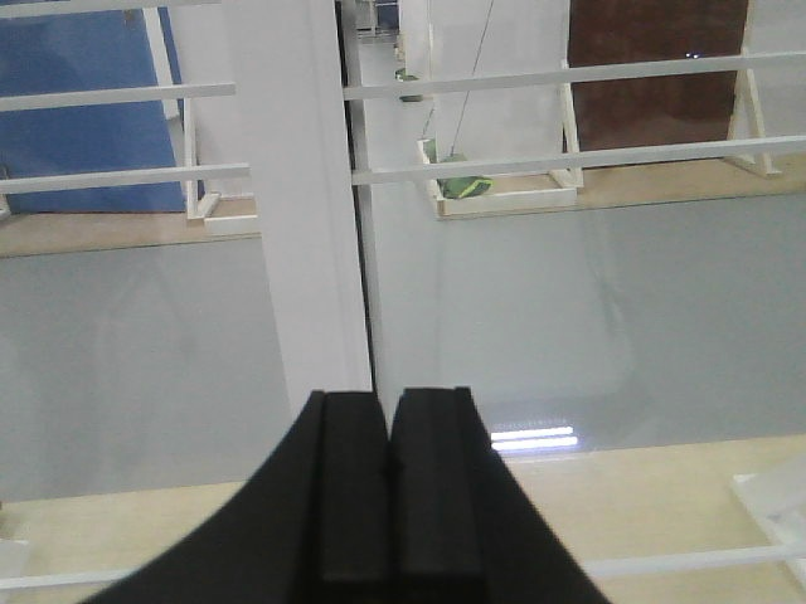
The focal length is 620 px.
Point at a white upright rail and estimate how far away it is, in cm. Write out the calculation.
Location: (309, 189)
Opposite edges: (258, 208), (351, 194)
Size in pixels = sqrt((351 - 258)**2 + (208 - 194)**2) = 94 px
Actual size ~ 7.4 cm
Distance from the camera = focal length * actual size / size in pixels = 620 * 7.4 / 94 = 48.8 cm
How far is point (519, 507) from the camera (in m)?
0.083
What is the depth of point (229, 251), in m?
0.552
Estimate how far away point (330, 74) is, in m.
0.444
